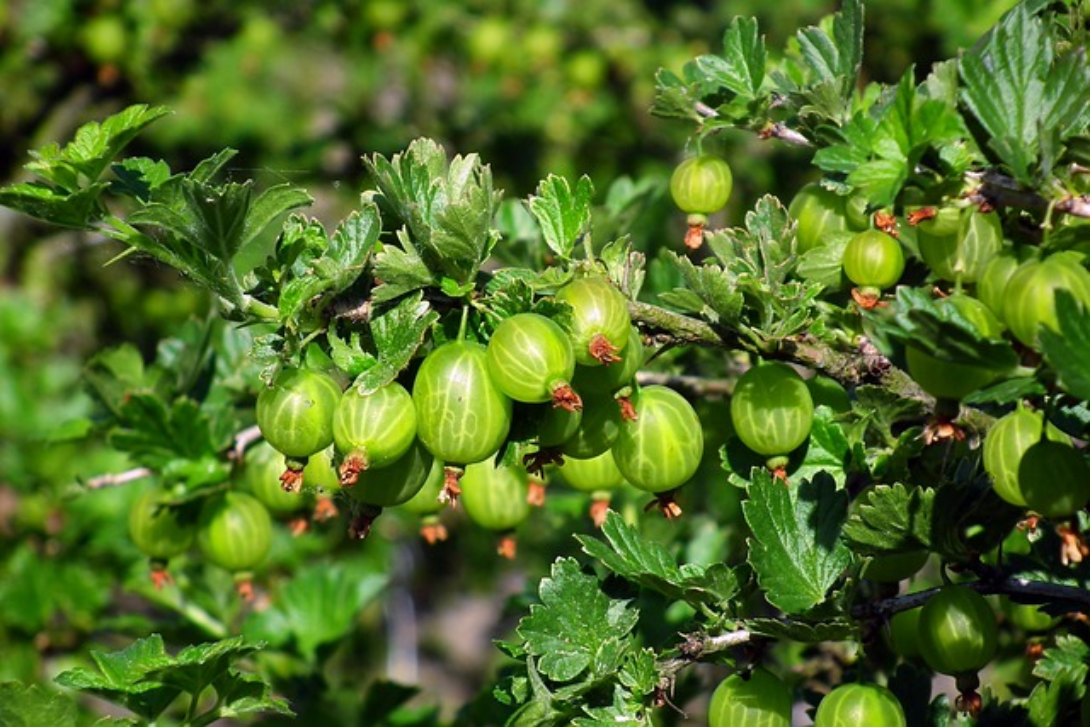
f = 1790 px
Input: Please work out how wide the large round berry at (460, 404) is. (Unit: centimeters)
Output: 1.5 cm
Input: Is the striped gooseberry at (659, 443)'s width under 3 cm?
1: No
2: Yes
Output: 2: Yes
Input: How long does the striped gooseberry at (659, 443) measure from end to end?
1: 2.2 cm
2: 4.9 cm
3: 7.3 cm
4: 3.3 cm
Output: 1: 2.2 cm
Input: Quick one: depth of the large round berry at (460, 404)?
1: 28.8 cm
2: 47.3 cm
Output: 1: 28.8 cm
